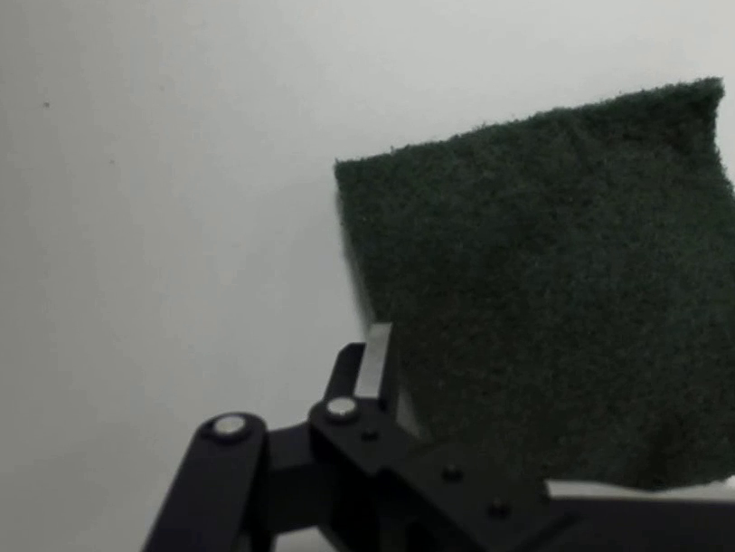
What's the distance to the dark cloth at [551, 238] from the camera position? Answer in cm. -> Looks like 17.0 centimeters.
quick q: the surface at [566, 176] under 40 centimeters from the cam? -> yes
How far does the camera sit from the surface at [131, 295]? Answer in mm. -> The depth is 169 millimeters.
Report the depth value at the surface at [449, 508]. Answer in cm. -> Around 8.3 centimeters.
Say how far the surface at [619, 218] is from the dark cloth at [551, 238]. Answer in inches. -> Looks like 0.9 inches.
